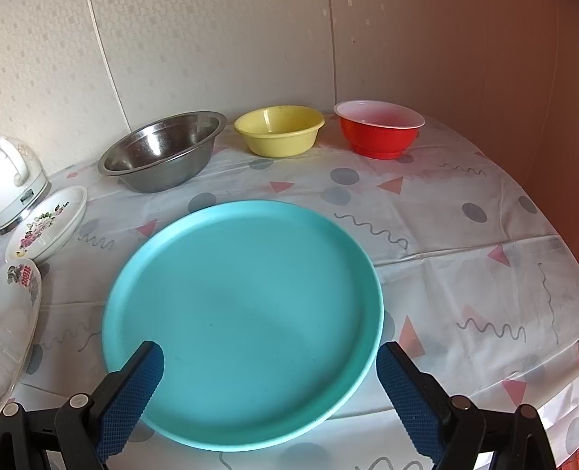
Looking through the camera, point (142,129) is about 35.4 cm away.
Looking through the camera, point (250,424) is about 12.8 cm away.
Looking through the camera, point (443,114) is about 52.4 cm away.
